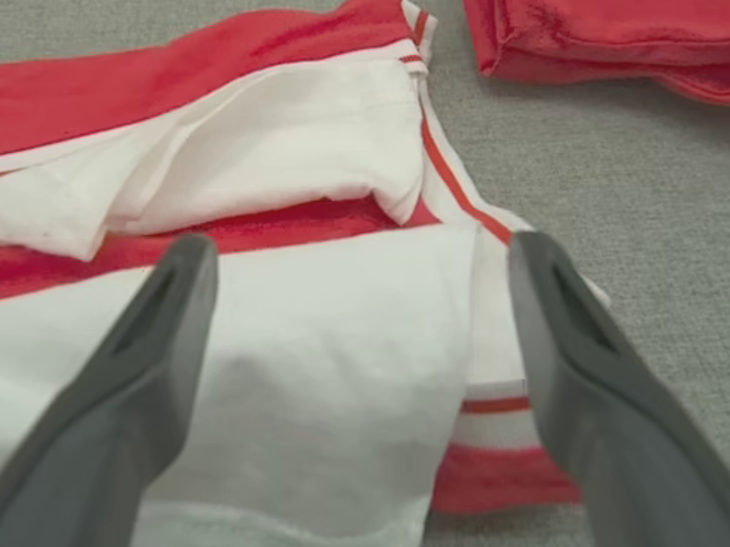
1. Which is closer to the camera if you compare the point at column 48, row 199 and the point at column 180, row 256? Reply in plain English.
Of the point at column 180, row 256 and the point at column 48, row 199, the one nearer the lens is the point at column 180, row 256.
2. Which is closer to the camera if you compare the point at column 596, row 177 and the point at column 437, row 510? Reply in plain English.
Of the point at column 437, row 510 and the point at column 596, row 177, the one nearer the lens is the point at column 437, row 510.
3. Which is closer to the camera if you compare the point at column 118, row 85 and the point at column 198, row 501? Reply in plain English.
Of the point at column 198, row 501 and the point at column 118, row 85, the one nearer the lens is the point at column 198, row 501.
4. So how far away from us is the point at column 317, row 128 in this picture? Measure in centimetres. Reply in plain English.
The point at column 317, row 128 appears at a camera distance of 20.2 centimeters.
